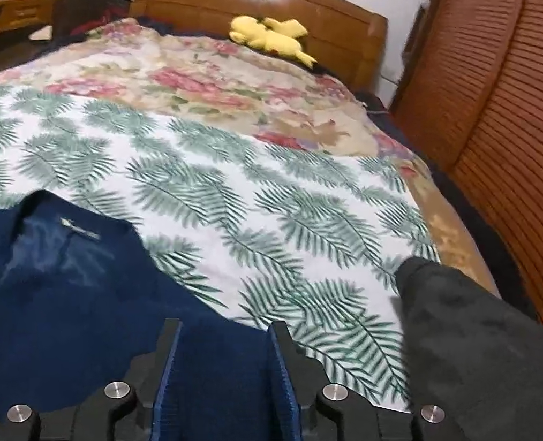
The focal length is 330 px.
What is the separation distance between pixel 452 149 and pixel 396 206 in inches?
25.06

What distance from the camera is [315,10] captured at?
1608 mm

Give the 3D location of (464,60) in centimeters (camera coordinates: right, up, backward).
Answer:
(76.6, 62.1, -100.4)

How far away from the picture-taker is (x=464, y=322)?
272mm

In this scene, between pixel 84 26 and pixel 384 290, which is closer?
pixel 384 290

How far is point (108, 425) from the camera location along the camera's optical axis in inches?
2.18

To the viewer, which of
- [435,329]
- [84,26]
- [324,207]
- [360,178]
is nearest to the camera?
[435,329]

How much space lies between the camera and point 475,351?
244 mm

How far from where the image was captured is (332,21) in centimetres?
163.7

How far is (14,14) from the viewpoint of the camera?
104.7cm

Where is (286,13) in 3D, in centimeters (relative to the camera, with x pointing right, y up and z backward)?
(12.7, 117.7, -160.5)

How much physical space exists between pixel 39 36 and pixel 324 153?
1620mm

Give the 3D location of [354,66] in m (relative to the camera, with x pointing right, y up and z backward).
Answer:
(0.513, 0.904, -1.753)

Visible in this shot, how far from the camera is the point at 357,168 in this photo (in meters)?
0.680

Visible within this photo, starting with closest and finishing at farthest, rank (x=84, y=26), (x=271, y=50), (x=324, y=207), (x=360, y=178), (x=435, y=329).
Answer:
(x=435, y=329)
(x=324, y=207)
(x=360, y=178)
(x=84, y=26)
(x=271, y=50)

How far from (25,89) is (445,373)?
38.24 inches

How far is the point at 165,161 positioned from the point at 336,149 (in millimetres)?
418

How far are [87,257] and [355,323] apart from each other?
0.966 feet

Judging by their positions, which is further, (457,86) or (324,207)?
(457,86)

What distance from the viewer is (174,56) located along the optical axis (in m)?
1.255

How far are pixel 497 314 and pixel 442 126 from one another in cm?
102.9

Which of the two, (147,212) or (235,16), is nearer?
(147,212)

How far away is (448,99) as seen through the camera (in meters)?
1.095
